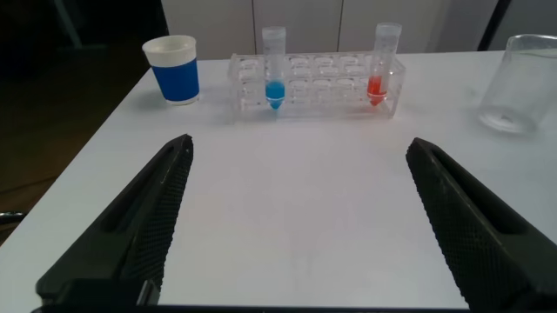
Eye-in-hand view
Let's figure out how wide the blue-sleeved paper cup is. 63 millimetres
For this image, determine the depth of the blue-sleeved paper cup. 442 millimetres
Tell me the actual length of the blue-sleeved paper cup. 107 millimetres
